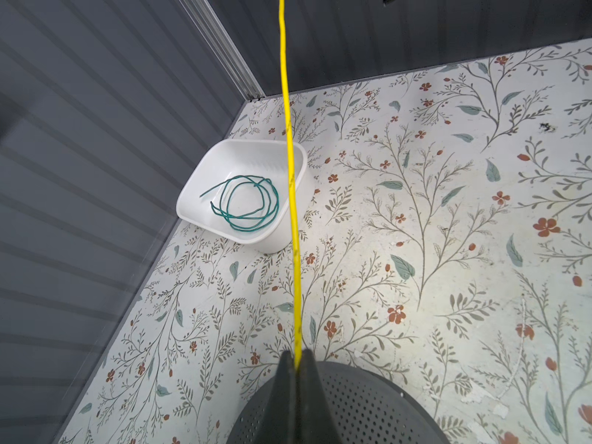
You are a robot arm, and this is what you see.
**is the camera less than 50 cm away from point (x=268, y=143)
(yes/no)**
Yes

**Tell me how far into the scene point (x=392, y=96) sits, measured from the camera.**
Roughly 41.5 cm from the viewpoint.

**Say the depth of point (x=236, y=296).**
Around 37.5 cm.

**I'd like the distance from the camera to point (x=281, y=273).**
Approximately 35.7 cm.

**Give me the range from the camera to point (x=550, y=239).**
Somewhere near 23.7 cm.

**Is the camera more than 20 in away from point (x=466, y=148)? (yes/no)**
No

